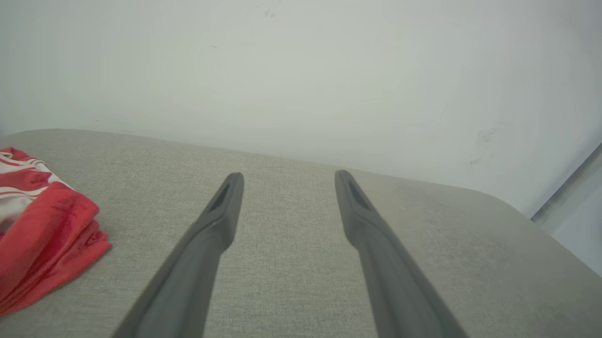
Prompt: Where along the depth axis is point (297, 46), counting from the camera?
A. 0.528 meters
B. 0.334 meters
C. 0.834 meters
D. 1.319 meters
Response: A

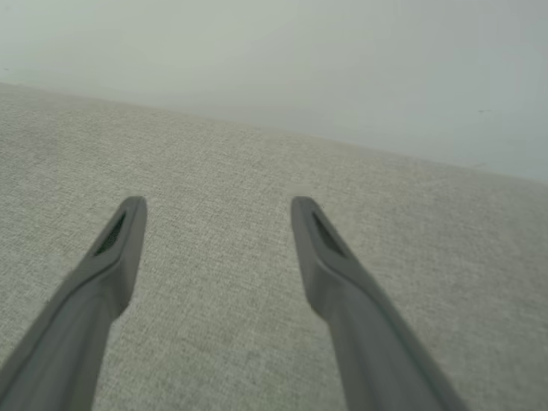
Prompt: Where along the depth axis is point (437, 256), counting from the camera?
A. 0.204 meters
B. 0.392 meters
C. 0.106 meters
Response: A

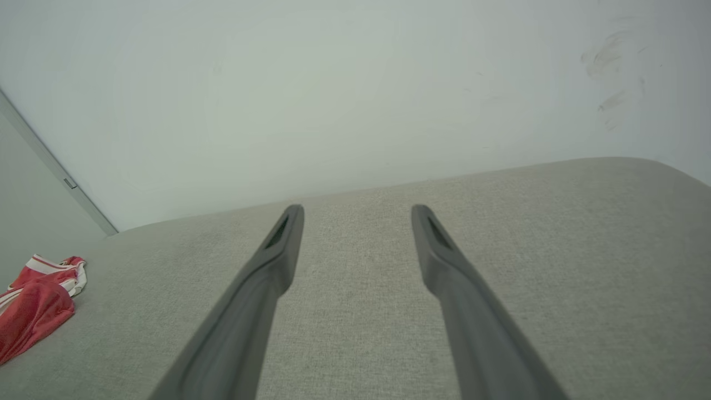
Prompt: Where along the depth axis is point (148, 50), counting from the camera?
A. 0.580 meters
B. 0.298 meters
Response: A

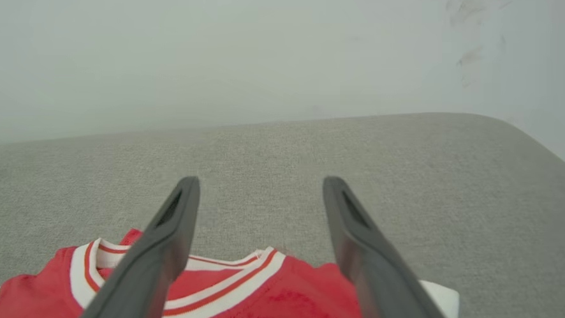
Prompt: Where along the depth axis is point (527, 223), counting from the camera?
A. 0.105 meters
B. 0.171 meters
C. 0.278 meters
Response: C

